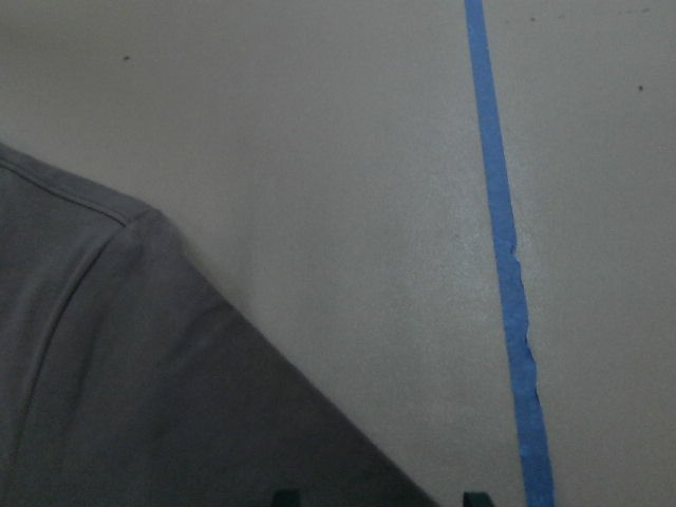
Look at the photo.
[request] For point x=66, y=100 and point x=238, y=447, how much farther from the camera is the first in metres?
[reply] Point x=66, y=100 is 0.110 meters farther back.
[request] What's the straight distance from point x=238, y=447 over to point x=144, y=261 in metres?
[reply] 0.100 meters or so.
[request] How far is point x=180, y=123 from where the picture was taken in metres?
[reply] The camera is 0.278 meters from point x=180, y=123.
[request] Find which of point x=587, y=407 and point x=144, y=261 lies farther from the camera.
[reply] Point x=144, y=261 is the more distant one.
[request] camera to point x=638, y=118 distance pls
Answer in metres.
[reply] 0.240 meters from the camera.
[request] What's the camera's distance to point x=434, y=227 in metres?
[reply] Roughly 0.225 meters.
[request] How far are point x=587, y=407 and point x=180, y=123 from each other in metres?
[reply] 0.245 meters
